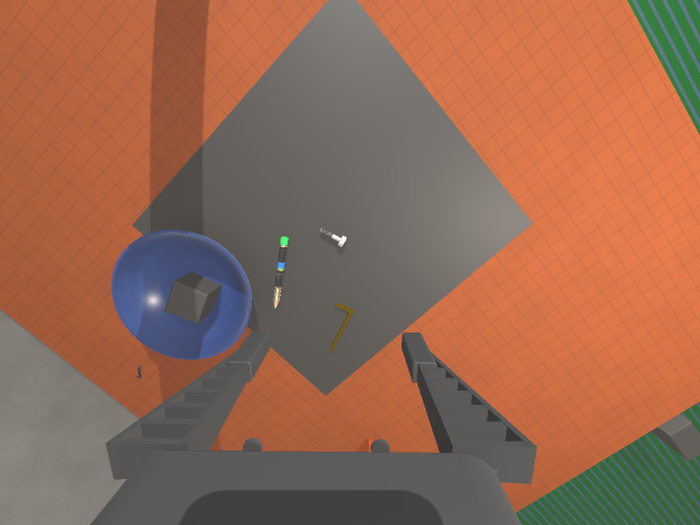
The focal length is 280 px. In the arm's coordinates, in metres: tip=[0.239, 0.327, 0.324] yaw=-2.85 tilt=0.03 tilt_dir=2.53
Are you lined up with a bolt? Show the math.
Bolt: pixel (336, 237)
Where the gripper would land: (343, 252)
Offset right in the image ≈ -0.008 m
Offset up in the image ≈ 0.021 m
Image right, in the arm's axes = (cos(yaw), sin(yaw)) = (cos(-2.85), sin(-2.85)) = (-0.958, -0.287)
Image up, in the arm's axes = (-sin(yaw), cos(yaw)) = (0.287, -0.958)
Move = offset right × image right + offset up × image up = -0.008 × (-0.958, -0.287) + 0.021 × (0.287, -0.958) = (0.014, -0.018) m
New position = tip + move = (0.239, 0.327) + (0.014, -0.018) = (0.253, 0.309) m
Length of the move = √(0.014² + (-0.018)²) = 0.023 m
Lined up (within 0.02 m)? 0.023 ≥ 0.02, so no
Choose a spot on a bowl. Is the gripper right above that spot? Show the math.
Bowl: pixel (152, 286)
Where the gripper would land: (343, 252)
Offset right in the image ≈ -0.250 m
Offset up in the image ≈ -0.039 m
Image right, in the arm's axes = (cos(yaw), sin(yaw)) = (cos(-2.85), sin(-2.85)) = (-0.958, -0.287)
Image up, in the arm's axes = (-sin(yaw), cos(yaw)) = (0.287, -0.958)
Move = offset right × image right + offset up × image up = -0.250 × (-0.958, -0.287) + (-0.039) × (0.287, -0.958) = (0.228, 0.109) m
New position = tip + move = (0.239, 0.327) + (0.228, 0.109) = (0.467, 0.436) m
Length of the move = √(0.228² + 0.109²) = 0.253 m
Lined up (within 0.02 m)? 0.253 ≥ 0.02, so no
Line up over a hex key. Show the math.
Hex key: pixel (343, 324)
Where the gripper would land: (343, 252)
Offset right in the image ≈ 0.000 m
Offset up in the image ≈ -0.102 m
Image right, in the arm's axes = (cos(yaw), sin(yaw)) = (cos(-2.85), sin(-2.85)) = (-0.958, -0.287)
Image up, in the arm's axes = (-sin(yaw), cos(yaw)) = (0.287, -0.958)
Move = offset right × image right + offset up × image up = 0.000 × (-0.958, -0.287) + (-0.102) × (0.287, -0.958) = (-0.029, 0.098) m
New position = tip + move = (0.239, 0.327) + (-0.029, 0.098) = (0.210, 0.425) m
Length of the move = √((-0.029)² + 0.098²) = 0.102 m
Lined up before moving (within 0.02 m)? 0.102 ≥ 0.02, so no
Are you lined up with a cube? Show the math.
Cube: pixel (193, 298)
Where the gripper would land: (343, 252)
Offset right in the image ≈ -0.183 m
Offset up in the image ≈ -0.045 m
Image right, in the arm's axes = (cos(yaw), sin(yaw)) = (cos(-2.85), sin(-2.85)) = (-0.958, -0.287)
Image up, in the arm's axes = (-sin(yaw), cos(yaw)) = (0.287, -0.958)
Move = offset right × image right + offset up × image up = -0.183 × (-0.958, -0.287) + (-0.045) × (0.287, -0.958) = (0.162, 0.096) m
New position = tip + move = (0.239, 0.327) + (0.162, 0.096) = (0.401, 0.423) m
Length of the move = √(0.162² + 0.096²) = 0.188 m
Lined up (within 0.02 m)? 0.188 ≥ 0.02, so no
